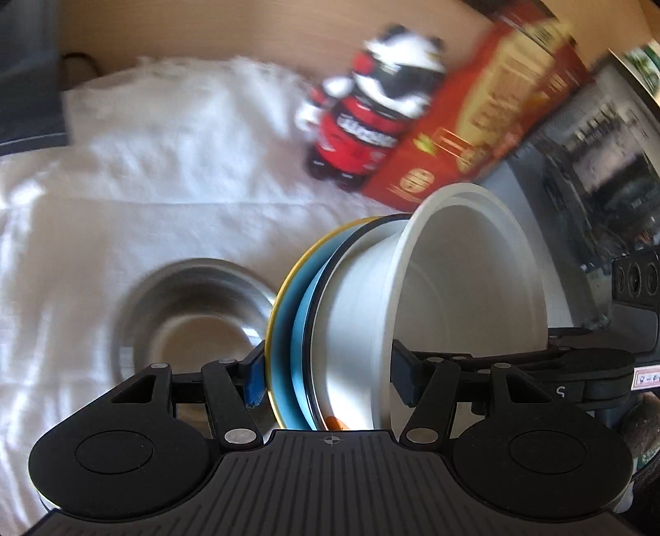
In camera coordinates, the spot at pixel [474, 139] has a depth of 12 in.
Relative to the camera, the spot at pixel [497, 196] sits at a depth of 19 in.
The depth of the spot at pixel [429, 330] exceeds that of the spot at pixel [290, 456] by 5 in.
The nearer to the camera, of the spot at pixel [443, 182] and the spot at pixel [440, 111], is the spot at pixel [440, 111].
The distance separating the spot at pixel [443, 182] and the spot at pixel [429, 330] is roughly 11 in.
